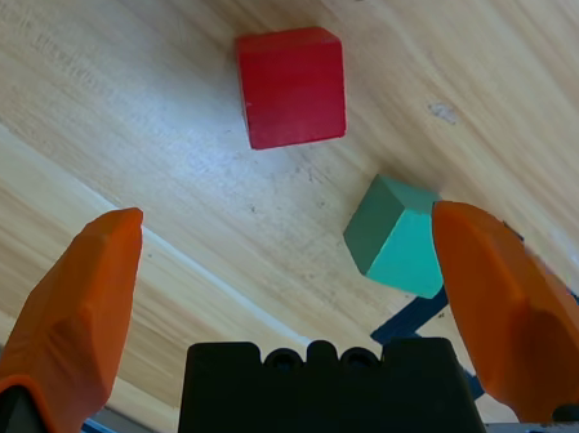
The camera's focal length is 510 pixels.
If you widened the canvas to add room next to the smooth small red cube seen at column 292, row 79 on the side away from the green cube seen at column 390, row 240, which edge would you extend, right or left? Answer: left
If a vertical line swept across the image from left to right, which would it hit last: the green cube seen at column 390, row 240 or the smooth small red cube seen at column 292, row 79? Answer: the green cube
